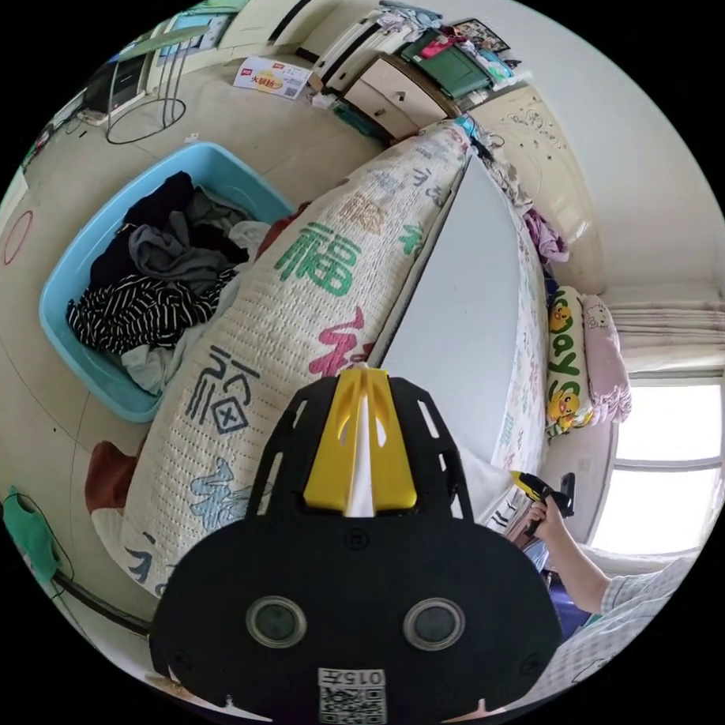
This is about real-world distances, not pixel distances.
Prompt: Report the point-to-point distance between pixel (342, 351) and pixel (378, 227). A rough figure will do.
Response: about 18cm

Prompt: checking depth order, pixel (388, 167) or pixel (391, 501) nearer the camera?
Response: pixel (391, 501)

Prompt: Looking at this photo, what's the depth of pixel (342, 351)? A rough figure will do.
Response: about 22cm

Prompt: Estimate the true distance between pixel (373, 306) and pixel (198, 477). A rough figure will do.
Response: about 24cm

Prompt: Looking at this photo, what's the depth of pixel (198, 477)? A rough figure will do.
Response: about 13cm

Prompt: camera distance: pixel (373, 306) less than pixel (475, 245)? Yes or no?
Response: yes

